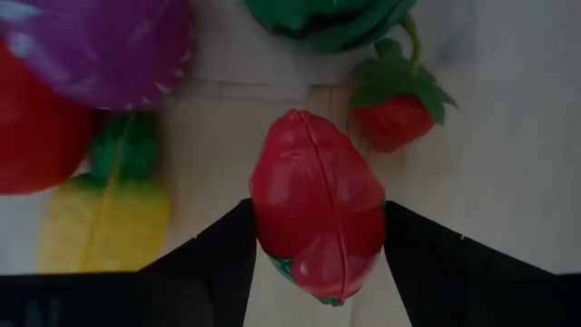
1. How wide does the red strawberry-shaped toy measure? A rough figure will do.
0.04 m
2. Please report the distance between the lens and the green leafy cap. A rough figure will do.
0.10 m
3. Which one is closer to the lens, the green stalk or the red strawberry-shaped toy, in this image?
the red strawberry-shaped toy
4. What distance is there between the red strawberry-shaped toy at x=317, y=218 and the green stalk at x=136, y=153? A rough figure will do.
0.08 m
